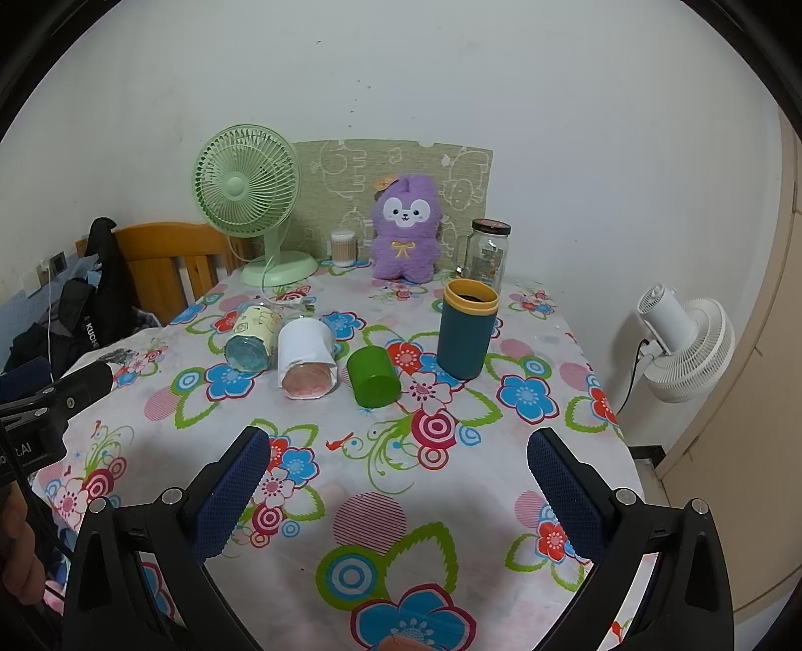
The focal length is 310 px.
[request] Would the purple plush toy near <405, 249> make it through a 6 cm-wide passage?
[reply] No.
[request] Would the white-wrapped cup near <307, 367> make it through a 10 cm-wide passage?
[reply] Yes.
[request] Along whichever side is longest, how long is the white-wrapped cup near <307, 367>? Reply in plain English.
[reply] Roughly 9.2 cm at its longest.
[request] Find the depth of the white-wrapped cup near <307, 367>. Reply in plain English.
[reply] Roughly 30.6 cm.
[request] How far is it from the white-wrapped cup near <307, 367> over to the green fan near <246, 170>? Reply in plain English.
[reply] Estimated: 36.7 cm.
[request] Who is nearer to the camera, the green fan near <246, 170> or the purple plush toy near <405, 249>? Reply in plain English.
[reply] The green fan, I think.
